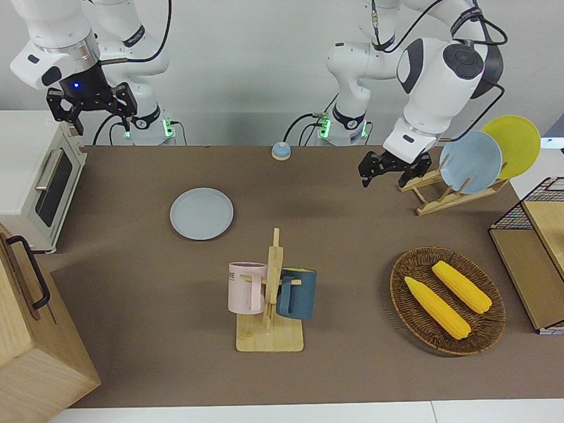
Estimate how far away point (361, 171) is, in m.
0.819
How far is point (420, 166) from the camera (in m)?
0.815
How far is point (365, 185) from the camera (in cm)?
85.0
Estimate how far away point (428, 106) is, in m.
0.628
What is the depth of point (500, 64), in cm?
65.3
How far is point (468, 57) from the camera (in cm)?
58.0
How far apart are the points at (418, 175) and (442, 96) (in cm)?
26.0
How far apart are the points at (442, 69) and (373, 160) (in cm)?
23.0
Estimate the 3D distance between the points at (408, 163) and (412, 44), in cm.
22.7
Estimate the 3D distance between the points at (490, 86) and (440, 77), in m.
0.162
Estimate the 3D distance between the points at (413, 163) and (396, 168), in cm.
5.5
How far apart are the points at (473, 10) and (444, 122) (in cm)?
25.3
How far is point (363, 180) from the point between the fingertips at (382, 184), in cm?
6.0
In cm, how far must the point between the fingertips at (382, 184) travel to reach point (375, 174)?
6.9
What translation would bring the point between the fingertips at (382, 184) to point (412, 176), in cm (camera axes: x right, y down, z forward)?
5.5, -1.6, -4.0
